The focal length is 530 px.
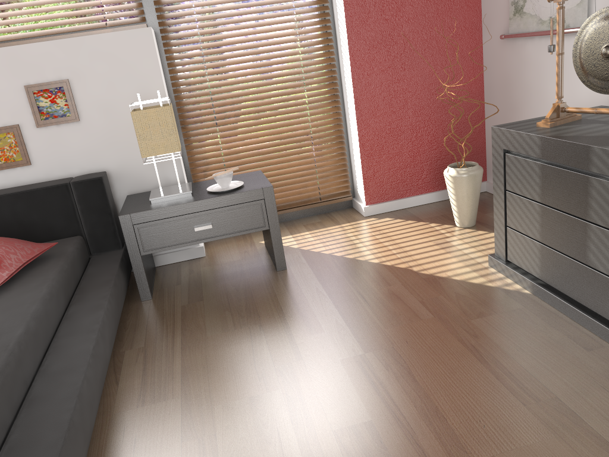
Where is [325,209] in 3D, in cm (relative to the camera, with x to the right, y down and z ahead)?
(13, -12, 334)

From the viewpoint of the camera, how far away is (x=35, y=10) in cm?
266

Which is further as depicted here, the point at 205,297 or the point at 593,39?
the point at 205,297

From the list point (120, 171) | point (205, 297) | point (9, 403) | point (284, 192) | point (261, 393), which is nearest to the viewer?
point (9, 403)

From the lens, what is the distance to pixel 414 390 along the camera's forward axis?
1.57 meters

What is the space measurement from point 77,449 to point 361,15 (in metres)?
2.44

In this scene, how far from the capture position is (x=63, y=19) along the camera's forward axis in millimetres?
2745

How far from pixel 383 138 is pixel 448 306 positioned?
1.34 metres

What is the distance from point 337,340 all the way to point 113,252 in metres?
1.31

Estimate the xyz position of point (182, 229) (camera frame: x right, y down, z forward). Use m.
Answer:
(-0.56, 0.01, 2.41)

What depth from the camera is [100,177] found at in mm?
2509

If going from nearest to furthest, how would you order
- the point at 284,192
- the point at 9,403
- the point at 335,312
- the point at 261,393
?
the point at 9,403
the point at 261,393
the point at 335,312
the point at 284,192

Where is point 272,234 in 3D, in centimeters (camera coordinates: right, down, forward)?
(-15, 3, 251)

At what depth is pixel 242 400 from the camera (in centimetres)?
165

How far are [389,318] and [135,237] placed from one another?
3.87ft

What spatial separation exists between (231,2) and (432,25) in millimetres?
1109

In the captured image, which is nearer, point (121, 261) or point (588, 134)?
point (588, 134)

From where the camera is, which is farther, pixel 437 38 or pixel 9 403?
pixel 437 38

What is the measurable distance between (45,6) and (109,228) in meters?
1.21

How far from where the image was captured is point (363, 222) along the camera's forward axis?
3.07 meters

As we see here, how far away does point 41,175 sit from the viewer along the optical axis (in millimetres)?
2623

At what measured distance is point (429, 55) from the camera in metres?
2.98

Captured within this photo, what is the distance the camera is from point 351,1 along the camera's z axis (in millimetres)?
2803
